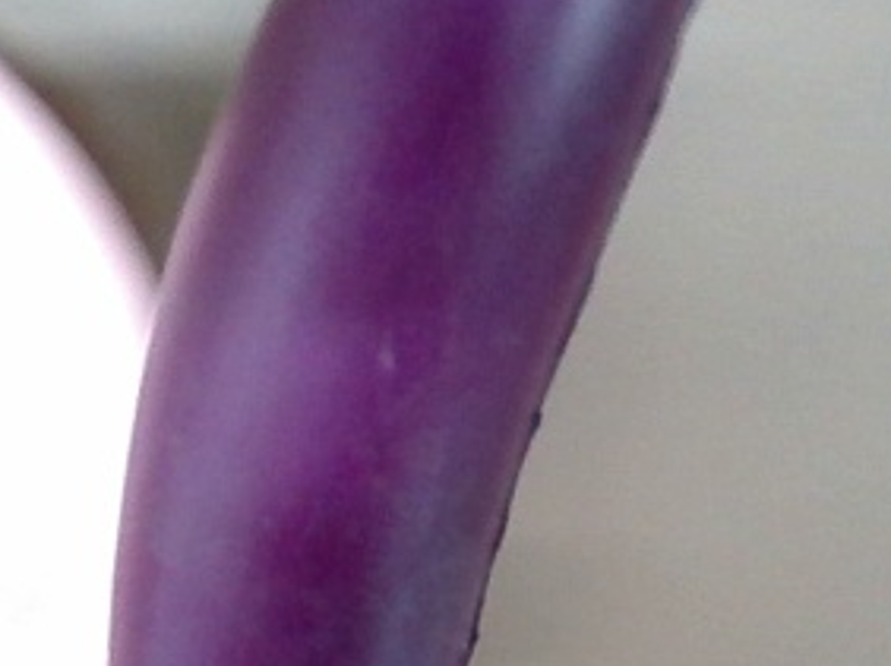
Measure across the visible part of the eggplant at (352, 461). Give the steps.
Real span ≈ 3.7 cm
Endpoints: (141, 403), (507, 504)
Apparent span = √((507 - 141)² + (504 - 403)²) = 380 px
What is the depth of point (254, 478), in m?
0.111
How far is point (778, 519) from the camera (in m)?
0.268
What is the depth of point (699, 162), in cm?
23.9
